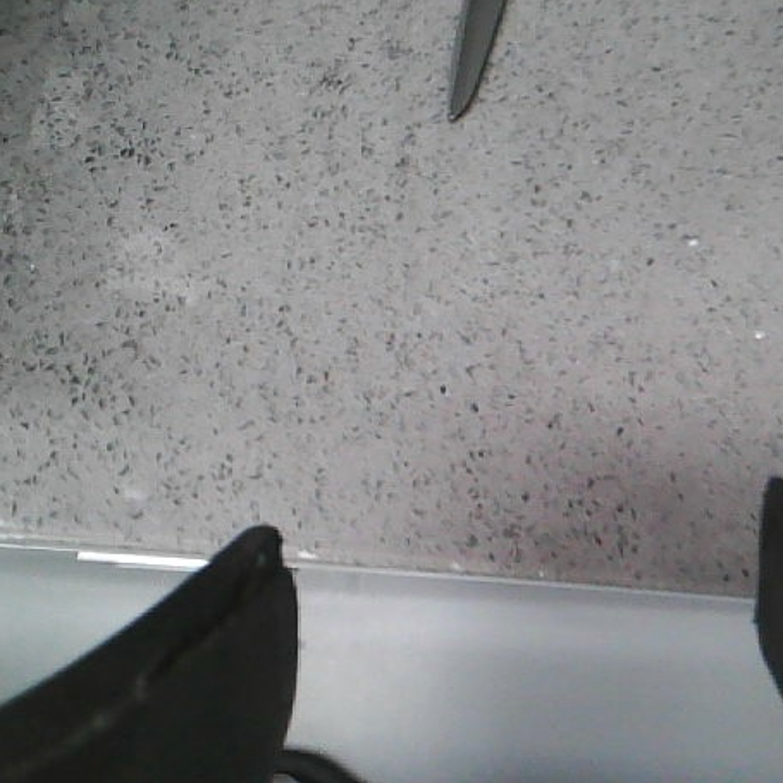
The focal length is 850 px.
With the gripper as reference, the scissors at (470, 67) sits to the left.
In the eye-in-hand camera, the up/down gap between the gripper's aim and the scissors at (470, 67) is 6.0 centimetres up.
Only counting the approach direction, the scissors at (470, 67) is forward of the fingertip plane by 18.5 centimetres.
